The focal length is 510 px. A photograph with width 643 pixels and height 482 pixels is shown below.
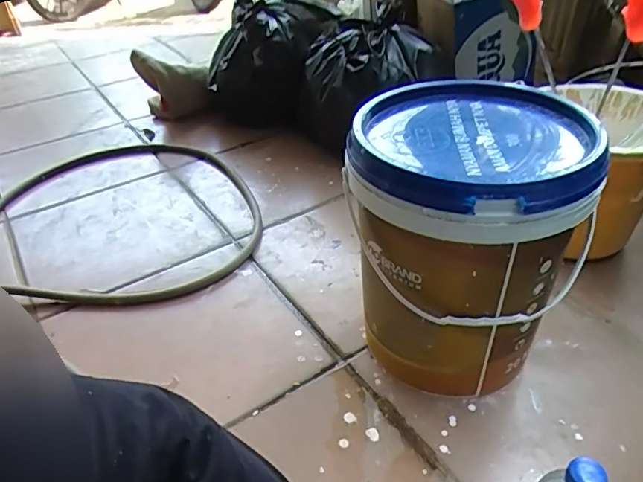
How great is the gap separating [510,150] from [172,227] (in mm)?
797

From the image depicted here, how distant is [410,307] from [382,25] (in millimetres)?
758

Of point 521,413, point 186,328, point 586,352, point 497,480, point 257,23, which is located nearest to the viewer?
point 497,480

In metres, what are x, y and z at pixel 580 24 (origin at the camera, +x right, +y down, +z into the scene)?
(0.666, -0.557, 1.304)

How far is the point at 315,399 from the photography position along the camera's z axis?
770 mm

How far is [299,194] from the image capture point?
4.088 feet

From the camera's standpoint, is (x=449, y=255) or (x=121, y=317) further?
(x=121, y=317)

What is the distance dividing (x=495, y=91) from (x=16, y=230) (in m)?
1.120

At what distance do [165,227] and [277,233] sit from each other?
0.891 feet

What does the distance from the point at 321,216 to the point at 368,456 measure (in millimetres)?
564

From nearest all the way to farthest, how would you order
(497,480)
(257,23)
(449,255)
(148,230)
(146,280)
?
(449,255), (497,480), (146,280), (148,230), (257,23)

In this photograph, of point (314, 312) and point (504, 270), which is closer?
point (504, 270)

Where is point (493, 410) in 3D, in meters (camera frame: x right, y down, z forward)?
(0.248, 0.244, 0.731)

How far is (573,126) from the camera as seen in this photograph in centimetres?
63.8

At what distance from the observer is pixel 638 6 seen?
1.774ft

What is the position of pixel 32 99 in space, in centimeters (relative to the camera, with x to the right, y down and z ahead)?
(-113.8, -55.8, 199.2)

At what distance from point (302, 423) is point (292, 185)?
2.224 feet

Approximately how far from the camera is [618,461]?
0.661 meters

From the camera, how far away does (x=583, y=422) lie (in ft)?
2.324

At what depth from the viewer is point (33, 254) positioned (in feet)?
3.699

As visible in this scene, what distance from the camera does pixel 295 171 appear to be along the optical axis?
1.297 metres

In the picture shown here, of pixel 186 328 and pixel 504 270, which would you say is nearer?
pixel 504 270

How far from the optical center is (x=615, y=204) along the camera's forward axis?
83.9cm
